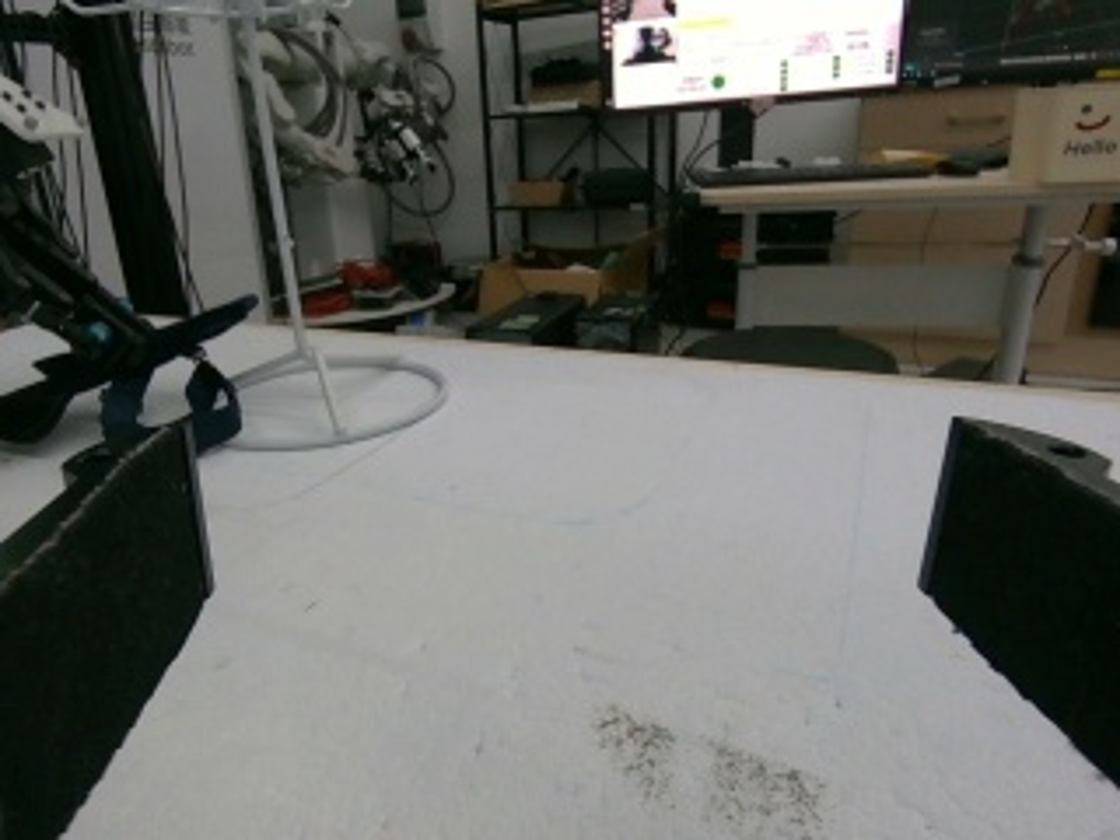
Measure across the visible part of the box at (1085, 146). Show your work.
True span ≈ 14.0 cm
Opposite edges: (1085, 85), (1085, 180)
Span in pixels = 180 - 85 = 95 px
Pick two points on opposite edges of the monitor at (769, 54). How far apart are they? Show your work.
True span ≈ 59.1 cm
Opposite edges: (603, 54), (897, 54)
Span in pixels = 897 - 603 = 294 px
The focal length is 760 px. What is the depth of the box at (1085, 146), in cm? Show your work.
Depth = focal length × true span / span in pixels = 760 × 14.0 / 95 = 112.0 cm
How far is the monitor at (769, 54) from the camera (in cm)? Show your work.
Depth = focal length × true span / span in pixels = 760 × 59.1 / 294 = 152.8 cm
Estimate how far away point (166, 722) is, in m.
0.19
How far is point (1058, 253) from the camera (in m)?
2.02
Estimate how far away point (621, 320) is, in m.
1.27
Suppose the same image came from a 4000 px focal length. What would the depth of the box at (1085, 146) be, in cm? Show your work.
Depth = focal length × true span / span in pixels = 4000 × 14.0 / 95 = 589.5 cm
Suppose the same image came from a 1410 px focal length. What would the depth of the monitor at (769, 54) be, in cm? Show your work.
Depth = focal length × true span / span in pixels = 1410 × 59.1 / 294 = 283.4 cm
